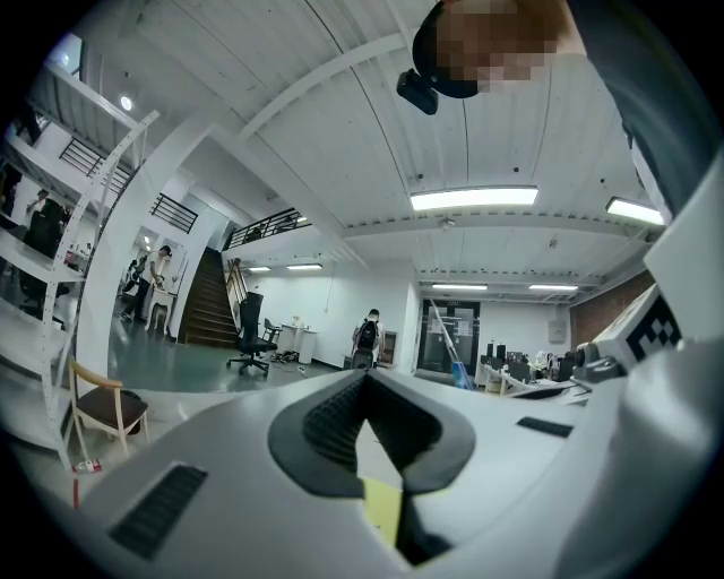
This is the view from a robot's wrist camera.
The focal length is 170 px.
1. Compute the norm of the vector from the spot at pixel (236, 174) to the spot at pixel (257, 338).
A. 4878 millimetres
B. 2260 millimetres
A. 4878 millimetres
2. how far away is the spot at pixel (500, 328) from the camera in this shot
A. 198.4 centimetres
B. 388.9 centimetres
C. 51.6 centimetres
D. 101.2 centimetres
B. 388.9 centimetres
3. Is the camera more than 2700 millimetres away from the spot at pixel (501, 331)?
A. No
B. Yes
B. Yes
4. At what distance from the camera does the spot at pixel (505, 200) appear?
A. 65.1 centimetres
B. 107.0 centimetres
B. 107.0 centimetres
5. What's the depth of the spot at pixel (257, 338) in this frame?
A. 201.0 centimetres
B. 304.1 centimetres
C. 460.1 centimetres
A. 201.0 centimetres
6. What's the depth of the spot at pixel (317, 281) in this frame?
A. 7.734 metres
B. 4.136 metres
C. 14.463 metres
B. 4.136 metres
